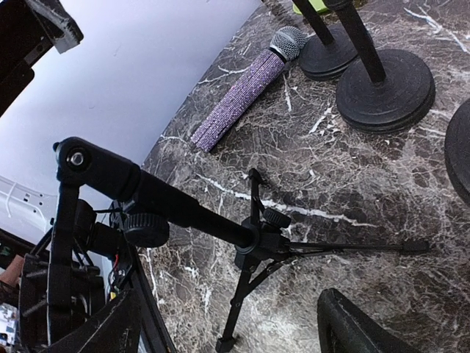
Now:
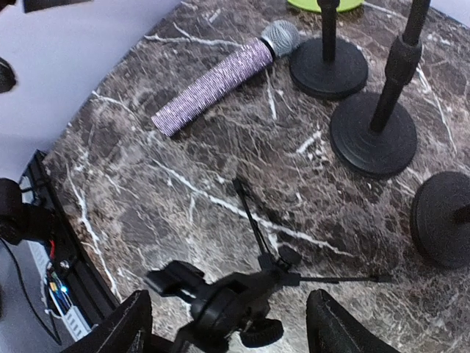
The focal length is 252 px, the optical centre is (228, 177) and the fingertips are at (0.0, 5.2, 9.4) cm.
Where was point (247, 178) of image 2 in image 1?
[266, 168]
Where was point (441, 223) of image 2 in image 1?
out of view
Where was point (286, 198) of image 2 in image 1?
[299, 177]
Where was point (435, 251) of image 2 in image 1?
out of view
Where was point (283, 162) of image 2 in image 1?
[297, 145]
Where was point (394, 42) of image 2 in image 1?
out of view
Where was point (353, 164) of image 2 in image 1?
[359, 122]
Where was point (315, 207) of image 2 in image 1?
[329, 179]
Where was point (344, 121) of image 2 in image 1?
[345, 86]
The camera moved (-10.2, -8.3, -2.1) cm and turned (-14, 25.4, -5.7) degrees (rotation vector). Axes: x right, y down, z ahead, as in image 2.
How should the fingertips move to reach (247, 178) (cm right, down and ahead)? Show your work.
Same point in image 1: (266, 168)
Lens distortion: small
Corrected for the turn = (266, 168) rotated by (14, -25.4, 5.7) degrees = (155, 100)
Parallax in x = 155 - 247 = -92 px
Pixels from centre = 155 - 228 = -73 px
Depth = (focal length × move right - pixels from centre × move ahead) / parallax = (252 × (-10.2) - (-73) × (-2.1)) / (-92) = (-2570.4 - 153.3) / (-92) = -2723.7 / (-92) = 29.6 cm
Right of the camera = (x - centre x) × depth / focal length = (247 - 228) × 29.6 / 252 = 2.2 cm
Down from the camera = (y - centre y) × depth / focal length = (178 - 177) × 29.6 / 252 = 0.1 cm
From the fingertips = (right, down, depth) - fingertips = (2.2, 0.1, 29.6) - (0.0, 5.2, 9.4) = (2.2, -5.1, 20.2) cm
Between the fingers? no
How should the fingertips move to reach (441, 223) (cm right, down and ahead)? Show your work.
Same point in image 1: out of view, so can't triangulate
Depth ≈ 19.2 cm
Right of the camera ≈ 22.1 cm
Down from the camera ≈ 4.7 cm
From the fingertips = (right, down, depth) - fingertips = (22.1, 4.7, 19.2) - (0.0, 5.2, 9.4) = (22.1, -0.5, 9.8) cm
Between the fingers? no
